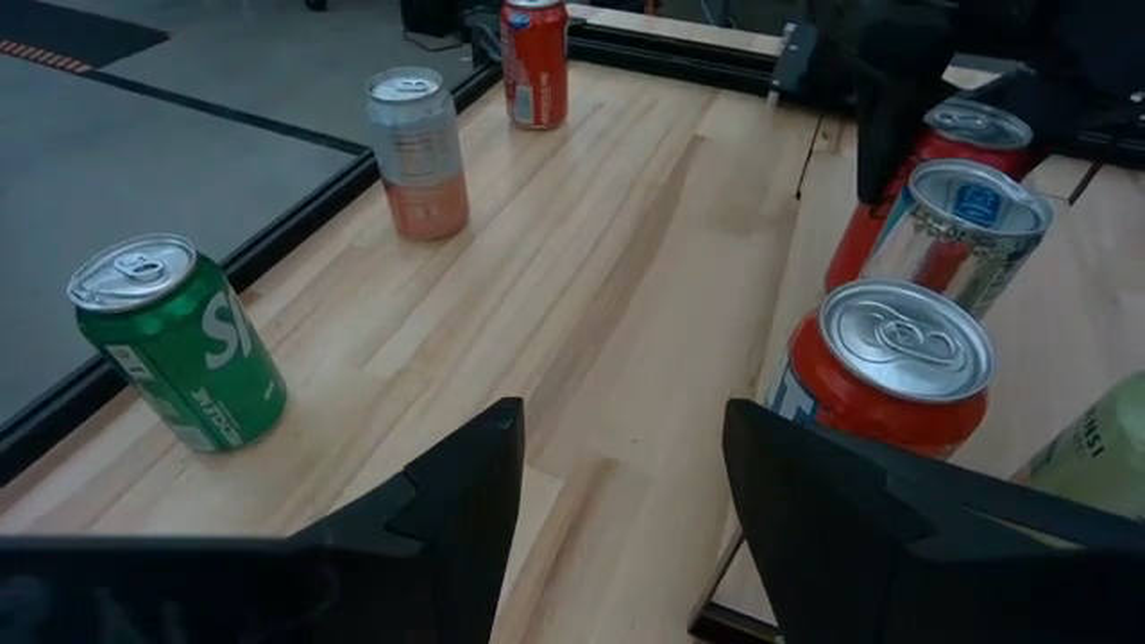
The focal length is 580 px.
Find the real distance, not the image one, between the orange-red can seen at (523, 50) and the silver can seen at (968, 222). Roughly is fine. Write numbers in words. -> Eighteen inches
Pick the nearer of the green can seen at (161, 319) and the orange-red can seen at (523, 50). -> The green can
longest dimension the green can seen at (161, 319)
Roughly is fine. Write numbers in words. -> Five inches
